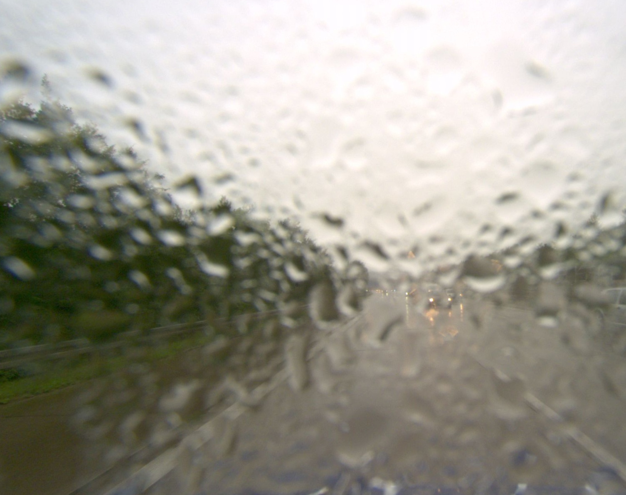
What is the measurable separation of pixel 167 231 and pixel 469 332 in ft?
50.5

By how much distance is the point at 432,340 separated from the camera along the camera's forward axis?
39.9 feet

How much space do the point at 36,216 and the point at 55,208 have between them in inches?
66.4

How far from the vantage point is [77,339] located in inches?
556

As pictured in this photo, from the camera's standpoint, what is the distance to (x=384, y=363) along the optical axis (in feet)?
26.5

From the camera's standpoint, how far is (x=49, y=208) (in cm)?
1708

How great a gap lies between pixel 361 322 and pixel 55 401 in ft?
46.1

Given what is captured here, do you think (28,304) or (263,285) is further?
(263,285)

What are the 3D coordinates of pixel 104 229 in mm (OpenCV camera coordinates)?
(-7456, -525, 16507)

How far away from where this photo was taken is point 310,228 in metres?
46.8

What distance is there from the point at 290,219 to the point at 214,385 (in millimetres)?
38670

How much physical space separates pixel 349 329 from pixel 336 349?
574 centimetres

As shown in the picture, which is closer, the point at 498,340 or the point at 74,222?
the point at 498,340

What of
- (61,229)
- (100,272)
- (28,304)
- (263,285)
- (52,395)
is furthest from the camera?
(263,285)

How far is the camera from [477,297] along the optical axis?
1686 inches

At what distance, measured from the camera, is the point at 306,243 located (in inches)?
1777

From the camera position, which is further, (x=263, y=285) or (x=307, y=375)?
(x=263, y=285)

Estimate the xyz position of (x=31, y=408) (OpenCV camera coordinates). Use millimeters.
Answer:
(-4313, 2609, 6856)

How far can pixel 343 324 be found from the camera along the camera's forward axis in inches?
754

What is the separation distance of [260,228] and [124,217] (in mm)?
13782

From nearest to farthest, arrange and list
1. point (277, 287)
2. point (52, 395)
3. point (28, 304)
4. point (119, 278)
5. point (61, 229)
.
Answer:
point (52, 395), point (28, 304), point (61, 229), point (119, 278), point (277, 287)

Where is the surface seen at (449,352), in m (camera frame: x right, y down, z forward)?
(3.81, 2.88, 9.66)

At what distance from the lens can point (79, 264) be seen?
1653cm
